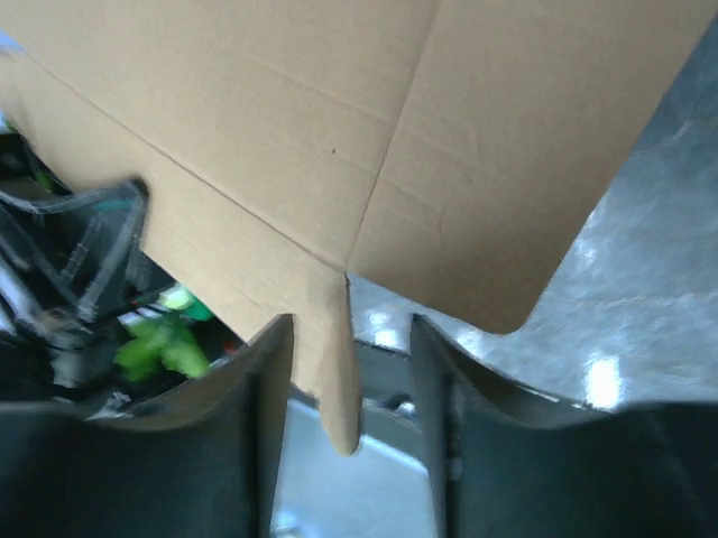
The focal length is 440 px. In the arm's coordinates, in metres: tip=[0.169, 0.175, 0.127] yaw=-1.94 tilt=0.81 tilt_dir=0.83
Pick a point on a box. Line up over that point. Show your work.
Box: pixel (427, 148)
Going straight down, the gripper lands at: (351, 322)
Error right in the picture ≈ 0.011 m
Error up in the picture ≈ 0.059 m
Picture right, in the arm's axes = (cos(yaw), sin(yaw)) = (cos(-1.94), sin(-1.94)) = (-0.361, -0.933)
Picture up, in the arm's axes = (-sin(yaw), cos(yaw)) = (0.933, -0.361)
Move = error right × picture right + error up × picture up = 0.011 × (-0.361, -0.933) + 0.059 × (0.933, -0.361) = (0.051, -0.032) m
New position = tip + move = (0.169, 0.175) + (0.051, -0.032) = (0.220, 0.143) m
Distance to move = √(0.051² + (-0.032)²) = 0.060 m
Lined up before the move (within 0.02 m)? 0.060 ≥ 0.02, so no
